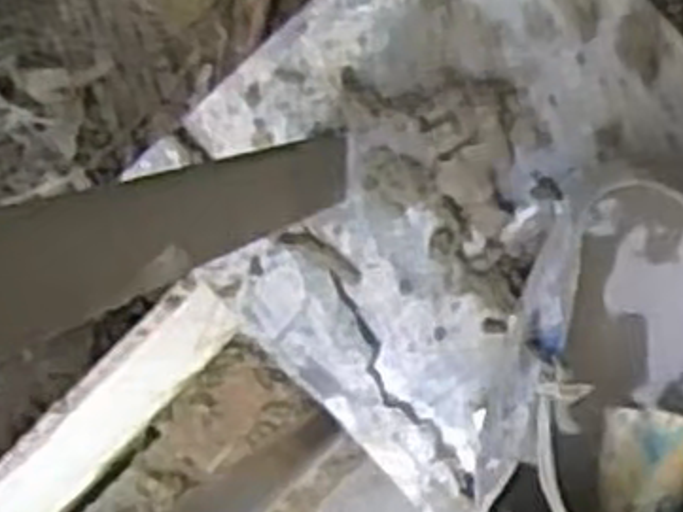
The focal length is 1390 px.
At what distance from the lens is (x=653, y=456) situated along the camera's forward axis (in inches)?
39.27

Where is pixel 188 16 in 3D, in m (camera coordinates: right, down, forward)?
(-0.151, -0.240, 1.397)

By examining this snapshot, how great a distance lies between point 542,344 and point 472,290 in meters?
0.182

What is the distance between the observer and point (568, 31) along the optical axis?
1.063m

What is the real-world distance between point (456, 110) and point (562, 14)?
111 millimetres

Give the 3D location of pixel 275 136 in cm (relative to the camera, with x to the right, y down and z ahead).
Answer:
(-5.1, -9.3, 108.7)

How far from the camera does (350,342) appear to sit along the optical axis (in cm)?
110.5

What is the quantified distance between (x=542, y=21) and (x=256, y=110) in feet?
0.766

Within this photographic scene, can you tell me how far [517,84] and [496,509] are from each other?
34.1cm

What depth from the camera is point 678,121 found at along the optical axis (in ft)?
3.495

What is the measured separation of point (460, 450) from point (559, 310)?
24.4 cm

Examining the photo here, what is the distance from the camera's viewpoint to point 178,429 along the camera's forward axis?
1455mm

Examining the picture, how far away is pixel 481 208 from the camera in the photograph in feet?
3.530

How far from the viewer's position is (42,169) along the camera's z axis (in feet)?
4.881

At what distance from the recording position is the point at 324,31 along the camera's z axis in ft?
3.546

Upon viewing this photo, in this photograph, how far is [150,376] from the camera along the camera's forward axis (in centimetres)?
130.9

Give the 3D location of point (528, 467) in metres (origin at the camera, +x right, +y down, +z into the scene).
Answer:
(0.124, 0.140, 0.907)
